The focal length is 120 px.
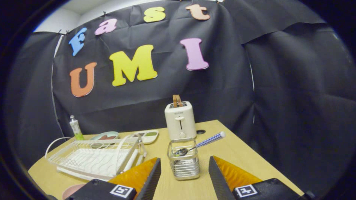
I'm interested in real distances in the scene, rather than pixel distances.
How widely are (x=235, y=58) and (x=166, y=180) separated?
0.962 m

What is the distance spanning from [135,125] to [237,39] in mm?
1121

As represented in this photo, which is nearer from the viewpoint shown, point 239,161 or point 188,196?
point 188,196

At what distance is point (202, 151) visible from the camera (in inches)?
14.45

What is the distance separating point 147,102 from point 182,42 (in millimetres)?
568

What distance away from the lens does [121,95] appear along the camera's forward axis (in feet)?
2.623

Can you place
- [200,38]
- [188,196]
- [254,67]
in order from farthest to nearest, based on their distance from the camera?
1. [200,38]
2. [254,67]
3. [188,196]

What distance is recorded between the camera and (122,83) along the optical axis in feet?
2.637

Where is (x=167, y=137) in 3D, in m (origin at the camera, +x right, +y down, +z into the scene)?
(-0.052, 0.200, 0.534)

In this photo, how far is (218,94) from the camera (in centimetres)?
83.5

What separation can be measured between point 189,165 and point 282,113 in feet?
2.211

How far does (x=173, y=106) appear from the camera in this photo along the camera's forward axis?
0.549m

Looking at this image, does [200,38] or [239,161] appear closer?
[239,161]

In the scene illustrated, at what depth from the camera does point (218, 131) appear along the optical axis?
1.645 feet

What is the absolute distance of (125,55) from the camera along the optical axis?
0.801 metres

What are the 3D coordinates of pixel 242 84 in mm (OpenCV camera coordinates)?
(485, -149, 821)

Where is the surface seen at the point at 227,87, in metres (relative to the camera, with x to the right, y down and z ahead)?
(0.357, -0.107, 0.833)

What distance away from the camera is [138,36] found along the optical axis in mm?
804

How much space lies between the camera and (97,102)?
783 millimetres

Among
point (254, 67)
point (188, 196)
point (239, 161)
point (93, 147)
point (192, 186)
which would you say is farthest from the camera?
point (254, 67)

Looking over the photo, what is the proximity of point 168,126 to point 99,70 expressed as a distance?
30.25 inches

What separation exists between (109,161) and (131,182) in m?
0.382
